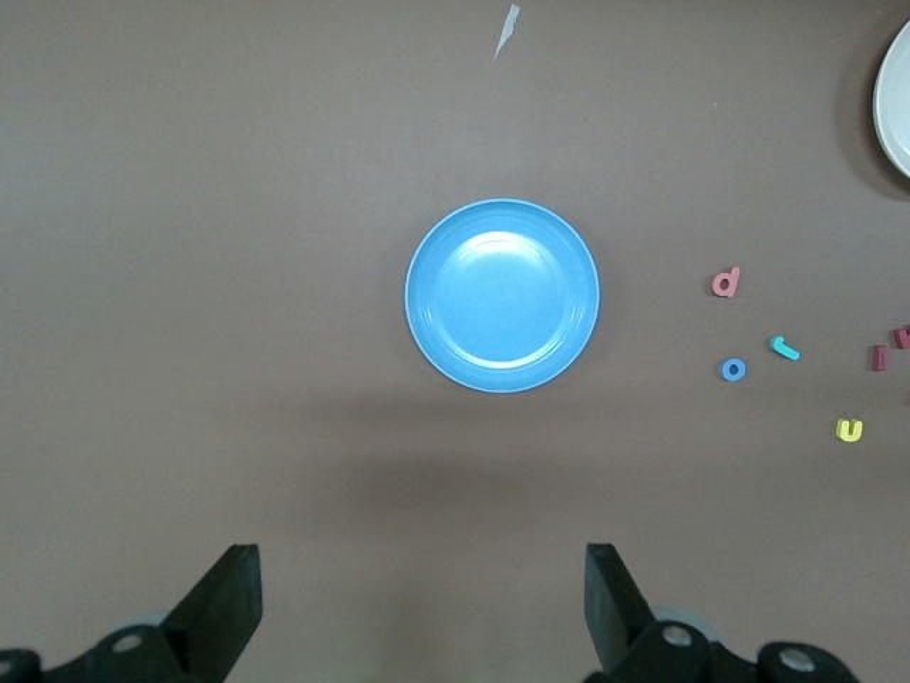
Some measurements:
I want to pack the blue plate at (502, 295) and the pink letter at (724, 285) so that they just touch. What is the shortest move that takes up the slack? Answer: 13 centimetres
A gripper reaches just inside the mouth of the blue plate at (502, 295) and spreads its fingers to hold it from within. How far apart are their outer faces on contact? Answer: 19 centimetres
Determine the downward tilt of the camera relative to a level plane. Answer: 83°
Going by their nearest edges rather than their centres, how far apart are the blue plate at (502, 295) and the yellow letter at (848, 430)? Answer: 30 centimetres
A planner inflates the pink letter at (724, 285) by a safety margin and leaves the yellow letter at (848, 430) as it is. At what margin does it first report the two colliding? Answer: 19 centimetres
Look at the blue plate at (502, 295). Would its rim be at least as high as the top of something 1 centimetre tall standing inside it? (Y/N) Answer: Y
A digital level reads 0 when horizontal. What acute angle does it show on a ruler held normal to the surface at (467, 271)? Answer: 89°
